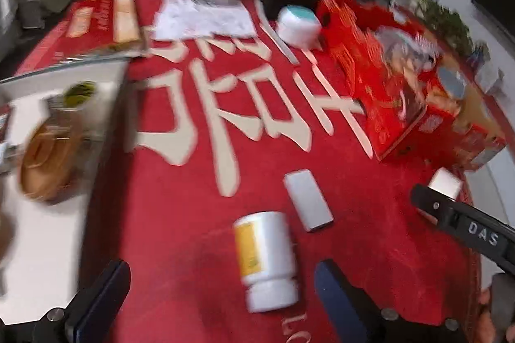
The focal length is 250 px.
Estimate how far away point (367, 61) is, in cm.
22.4
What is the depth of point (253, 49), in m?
0.30
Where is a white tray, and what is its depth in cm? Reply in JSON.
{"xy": [43, 242], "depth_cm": 16.8}
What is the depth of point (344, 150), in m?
0.23
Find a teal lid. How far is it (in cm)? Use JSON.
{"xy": [302, 13], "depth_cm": 27.6}
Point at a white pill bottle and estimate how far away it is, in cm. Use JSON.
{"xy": [265, 263], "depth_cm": 15.3}
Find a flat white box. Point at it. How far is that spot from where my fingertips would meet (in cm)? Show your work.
Where the fingertips would meet: at (221, 260), depth ≈ 13.1 cm
Flat white box: at (307, 200), depth ≈ 19.6 cm
Forward = object depth - fingertip depth = 19.6 - 13.1 = 6.5 cm
Right of the fingertips ≈ 6.9 cm
Down from the fingertips ≈ -3.0 cm
Straight-line distance = √(forward² + right² + down²) = √(6.5² + 6.9² + (-3.0)²) = 9.9 cm
